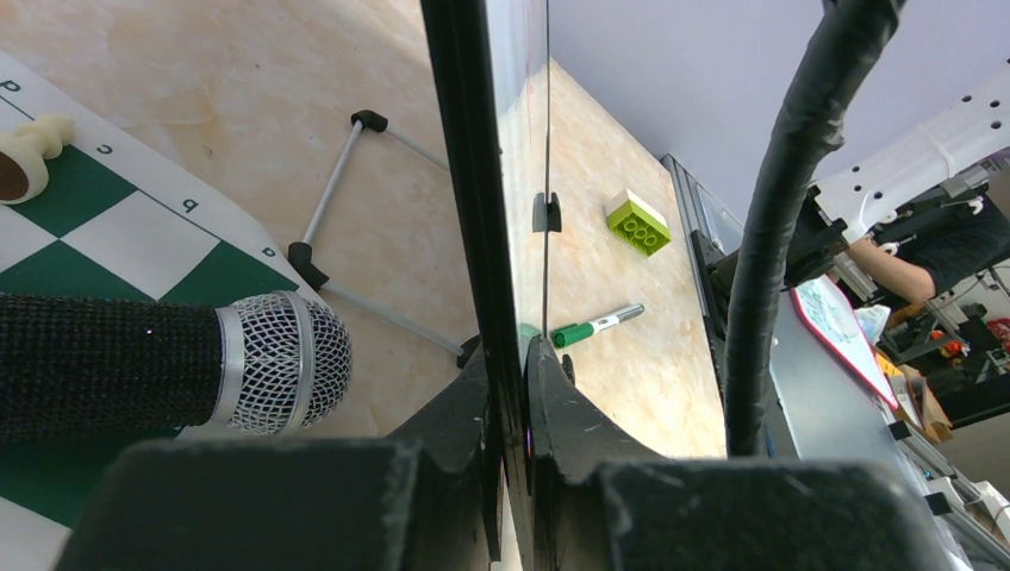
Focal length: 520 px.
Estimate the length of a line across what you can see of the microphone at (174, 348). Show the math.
Actual span ≈ 4.0 cm
Edges: (174, 304), (175, 427)
Span in pixels = √((175 - 174)² + (427 - 304)²) = 123 px
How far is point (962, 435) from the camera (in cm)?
373.8
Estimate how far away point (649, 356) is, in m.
0.442
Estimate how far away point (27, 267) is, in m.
0.170
